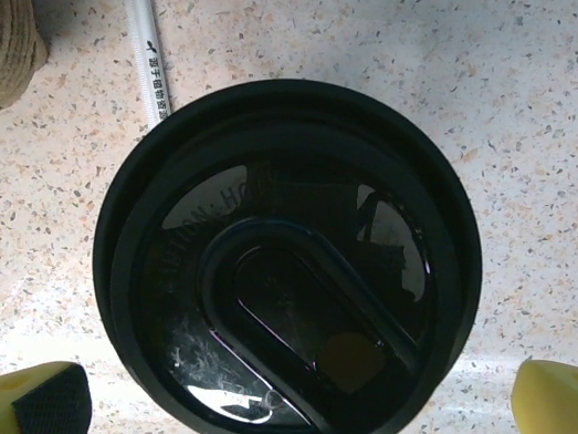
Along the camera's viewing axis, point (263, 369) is 3.5 inches out.
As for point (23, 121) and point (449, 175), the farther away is point (23, 121).
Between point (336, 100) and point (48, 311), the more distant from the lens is point (48, 311).
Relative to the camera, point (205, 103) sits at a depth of 3.5 inches.
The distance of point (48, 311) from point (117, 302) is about 6.3 inches.
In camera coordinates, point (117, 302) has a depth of 3.5 inches.
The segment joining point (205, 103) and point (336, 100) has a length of 1.1 inches.
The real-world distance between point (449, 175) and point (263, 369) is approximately 2.2 inches.
